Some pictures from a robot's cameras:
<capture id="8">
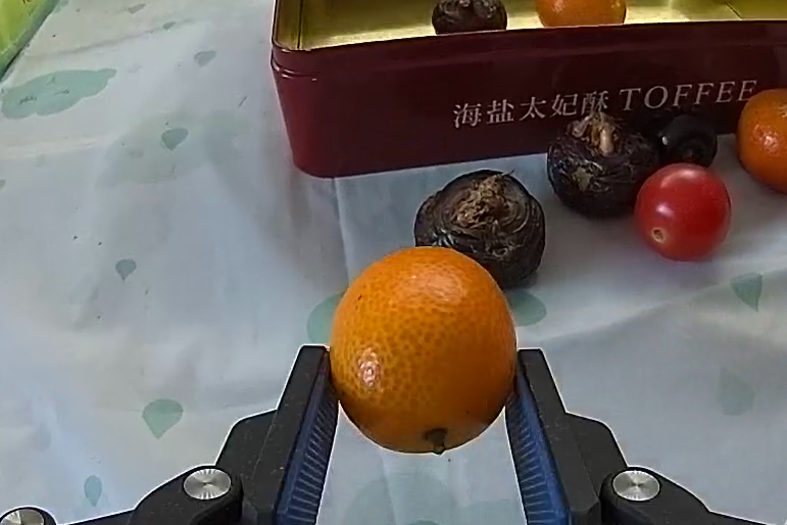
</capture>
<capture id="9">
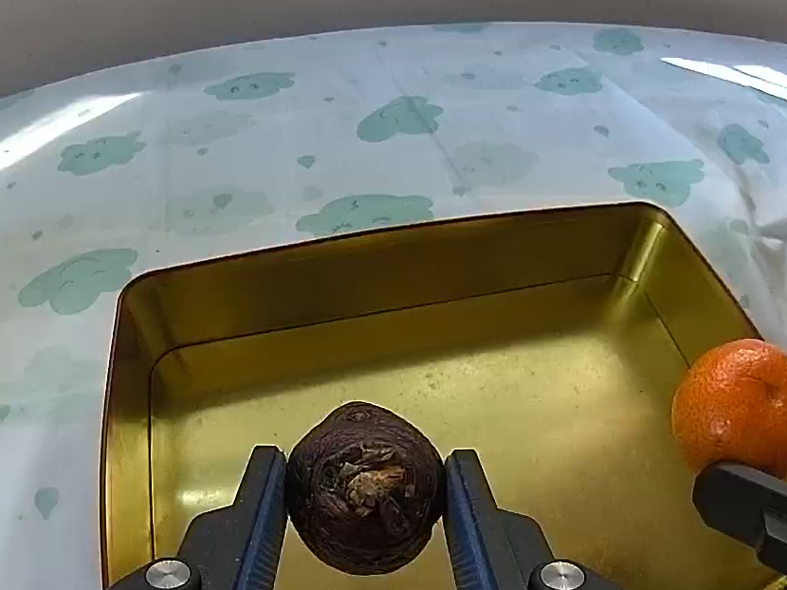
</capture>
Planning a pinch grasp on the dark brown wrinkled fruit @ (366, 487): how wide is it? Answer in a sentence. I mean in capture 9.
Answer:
The real width of the dark brown wrinkled fruit @ (366, 487) is roughly 34 mm.
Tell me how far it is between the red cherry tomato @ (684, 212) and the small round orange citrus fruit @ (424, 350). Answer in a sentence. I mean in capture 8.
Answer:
A string stretched from the red cherry tomato @ (684, 212) to the small round orange citrus fruit @ (424, 350) would measure 108 mm.
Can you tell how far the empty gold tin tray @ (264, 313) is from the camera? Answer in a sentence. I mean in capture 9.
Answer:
Relative to the camera, the empty gold tin tray @ (264, 313) sits at a depth of 249 mm.
